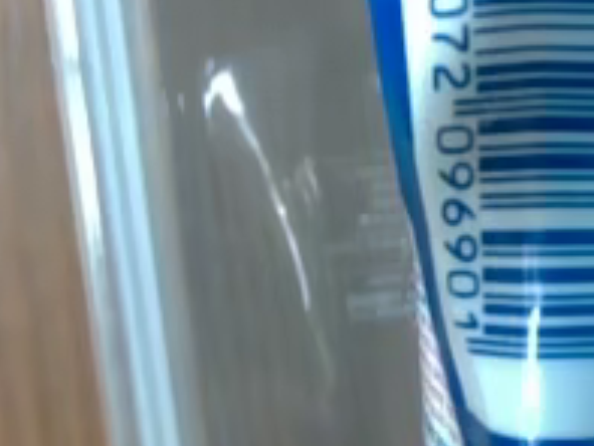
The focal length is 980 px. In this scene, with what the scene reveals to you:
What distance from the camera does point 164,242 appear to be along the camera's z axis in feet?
0.81

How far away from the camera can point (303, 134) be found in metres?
0.25

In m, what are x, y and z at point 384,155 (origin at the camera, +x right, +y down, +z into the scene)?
(0.023, -0.017, 0.252)

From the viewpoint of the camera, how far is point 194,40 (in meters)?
0.24

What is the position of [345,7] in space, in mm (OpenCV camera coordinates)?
(13, -53, 248)

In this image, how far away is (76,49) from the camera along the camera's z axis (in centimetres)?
24.1

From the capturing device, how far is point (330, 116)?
249 millimetres

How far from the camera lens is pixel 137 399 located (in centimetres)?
24.9

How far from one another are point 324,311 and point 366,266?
0.02m

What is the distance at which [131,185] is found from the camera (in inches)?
9.63

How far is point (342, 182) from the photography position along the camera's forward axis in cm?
25.1

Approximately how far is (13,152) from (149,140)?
1.14 inches

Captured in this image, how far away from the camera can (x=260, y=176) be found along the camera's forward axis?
0.816ft

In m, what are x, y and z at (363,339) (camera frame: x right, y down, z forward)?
(0.018, 0.030, 0.255)

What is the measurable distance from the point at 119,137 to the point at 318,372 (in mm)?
74

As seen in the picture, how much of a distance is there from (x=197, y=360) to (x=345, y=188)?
55mm
